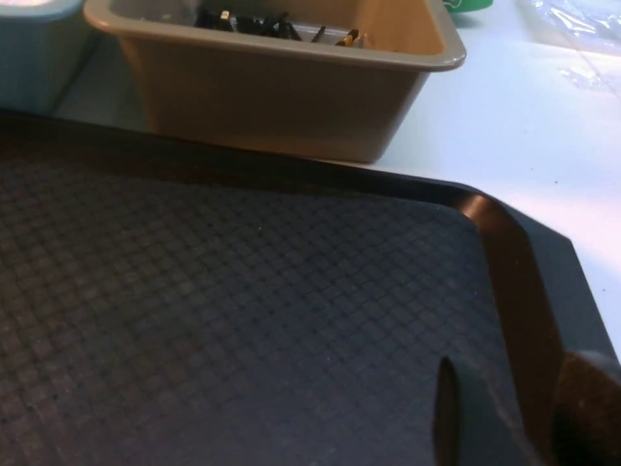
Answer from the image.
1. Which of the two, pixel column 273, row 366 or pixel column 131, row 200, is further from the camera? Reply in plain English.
It's pixel column 131, row 200.
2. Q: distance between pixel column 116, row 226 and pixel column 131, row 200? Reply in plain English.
About 0.025 m.
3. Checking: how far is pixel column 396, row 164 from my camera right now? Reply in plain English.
0.434 m or so.
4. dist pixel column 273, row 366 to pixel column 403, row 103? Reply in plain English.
About 0.198 m, straight-line.
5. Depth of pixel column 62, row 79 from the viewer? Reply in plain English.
Looks like 0.425 m.
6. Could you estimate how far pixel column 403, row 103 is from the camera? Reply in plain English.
0.382 m from the camera.
